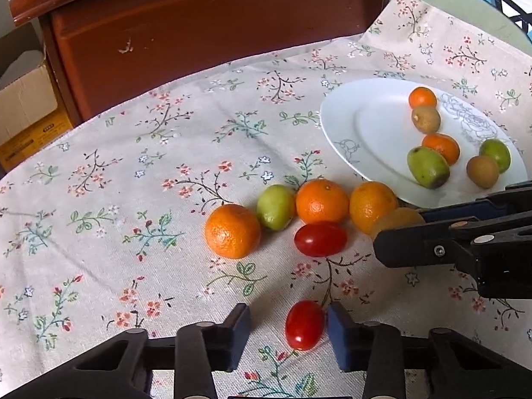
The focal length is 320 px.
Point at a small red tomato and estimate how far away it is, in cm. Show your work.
Pixel: (305, 319)
Edges: (300, 350), (308, 300)
Size in pixels = √((308 - 300)² + (350 - 300)²) = 51 px
Real size ≈ 2.6 cm
Depth = focal length · real size / size in pixels = 320 · 2.6 / 51 = 16.3 cm
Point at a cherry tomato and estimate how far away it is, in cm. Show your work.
Pixel: (315, 240)
Edges: (294, 239), (347, 239)
Size in pixels = 347 - 294 = 53 px
Real size ≈ 3.1 cm
Depth = focal length · real size / size in pixels = 320 · 3.1 / 53 = 18.7 cm
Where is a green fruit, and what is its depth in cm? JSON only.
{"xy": [429, 168], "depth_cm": 20.9}
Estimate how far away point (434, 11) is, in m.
0.337
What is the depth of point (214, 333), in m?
0.108
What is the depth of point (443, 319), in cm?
16.7
